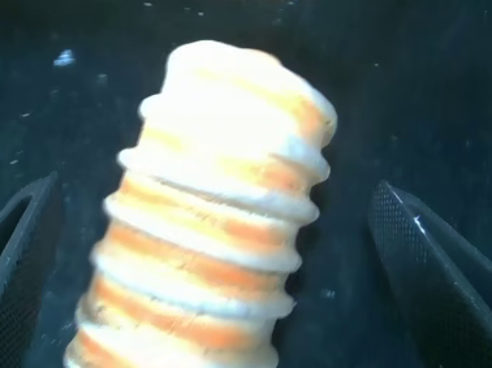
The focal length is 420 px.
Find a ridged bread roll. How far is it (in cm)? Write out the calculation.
Position in the image: (207, 241)
Edge pixels: (107, 229), (288, 276)
Size in pixels = sqrt((288 - 107)^2 + (276 - 229)^2) = 187 px
Actual size ≈ 5.5 cm
Distance = focal length * actual size / size in pixels = 420 * 5.5 / 187 = 12.4 cm
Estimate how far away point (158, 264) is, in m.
0.115
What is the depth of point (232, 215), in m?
0.112
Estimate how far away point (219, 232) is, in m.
0.113
